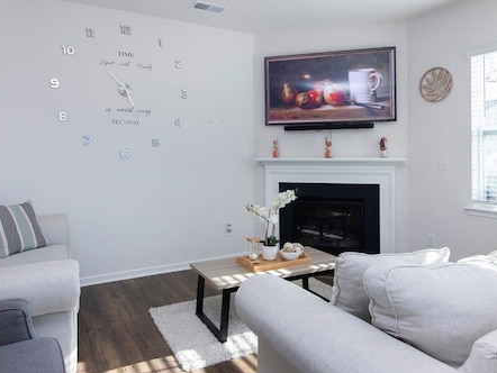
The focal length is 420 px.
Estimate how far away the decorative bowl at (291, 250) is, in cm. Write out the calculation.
Edge pixels: (279, 251), (303, 251)
Physical size: about 18.9 cm
Apparent size = 303 - 279 = 24 px
Depth = focal length * physical size / apparent size = 420 * 18.9 / 24 = 330.7 cm
